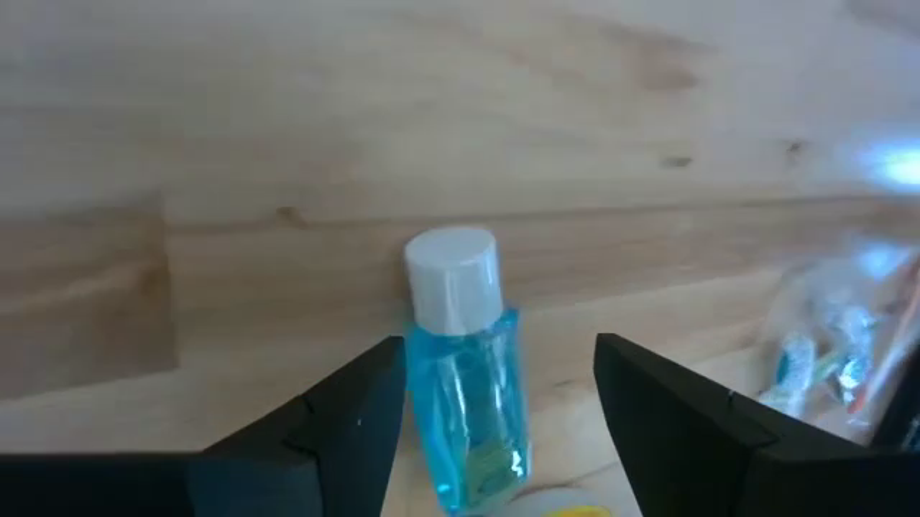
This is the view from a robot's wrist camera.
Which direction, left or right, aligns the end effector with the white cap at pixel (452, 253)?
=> Left, I think.
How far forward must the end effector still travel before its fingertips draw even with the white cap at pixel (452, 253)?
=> 0.011 meters more.
